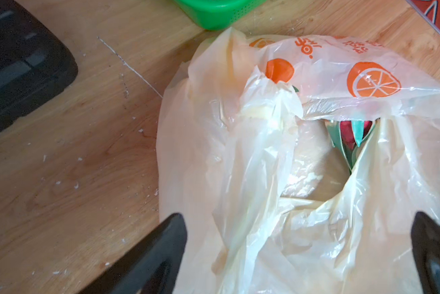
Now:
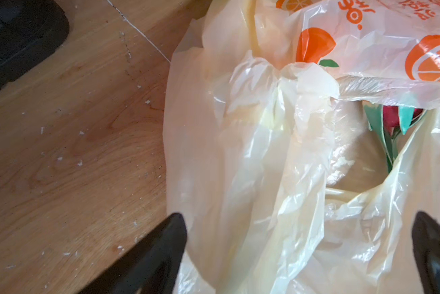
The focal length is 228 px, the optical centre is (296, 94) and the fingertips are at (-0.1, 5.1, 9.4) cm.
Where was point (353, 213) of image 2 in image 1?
[321, 219]
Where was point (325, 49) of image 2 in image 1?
[286, 73]
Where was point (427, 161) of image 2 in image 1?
[377, 166]
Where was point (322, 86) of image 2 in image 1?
[288, 100]
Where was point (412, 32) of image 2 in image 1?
[348, 60]
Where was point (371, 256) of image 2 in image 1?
[337, 253]
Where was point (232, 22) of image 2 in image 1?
[213, 59]
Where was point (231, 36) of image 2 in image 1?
[212, 69]
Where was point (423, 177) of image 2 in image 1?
[376, 180]
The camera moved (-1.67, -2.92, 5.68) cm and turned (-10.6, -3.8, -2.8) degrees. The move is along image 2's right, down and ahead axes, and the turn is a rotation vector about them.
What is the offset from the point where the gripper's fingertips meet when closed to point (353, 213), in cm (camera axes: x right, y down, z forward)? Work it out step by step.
In image 1: (321, 219)
Lens distortion: small
Corrected for the turn = (321, 219) rotated by (10.6, 3.8, 2.8) degrees = (329, 171)
Disparity in y = 171 - 213 = -42 px
Pixels from centre = 171 - 94 = 77 px
Depth = (focal length · move down - pixels from centre · move ahead) / disparity = (228 · (-2.92) - 77 · 5.68) / (-42) = (-665.76 - 437.36) / (-42) = -1103.12 / (-42) = 26.3 cm
Right of the camera ≈ 6.4 cm
Down from the camera ≈ 12.7 cm
Offset = (right, down, depth) - fingertips = (6.4, 12.7, 26.3) - (-0.1, 5.1, 9.4) = (6.5, 7.6, 16.9) cm
Between the fingers? no
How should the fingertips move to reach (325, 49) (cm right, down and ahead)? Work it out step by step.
In image 1: (286, 73)
Lens distortion: small
Corrected for the turn = (286, 73) rotated by (10.6, 3.8, 2.8) degrees = (303, 29)
Disparity in x = 303 - 325 = -22 px
Pixels from centre = 303 - 296 = 7 px
Depth = (focal length · move right - pixels from centre · move ahead) / disparity = (228 · (-1.67) - 7 · 5.68) / (-22) = (-380.76 - 39.76) / (-22) = -420.52 / (-22) = 19.1 cm
Right of the camera ≈ 2.4 cm
Down from the camera ≈ -3.5 cm
Offset = (right, down, depth) - fingertips = (2.4, -3.5, 19.1) - (-0.1, 5.1, 9.4) = (2.5, -8.6, 9.7) cm
Between the fingers? no
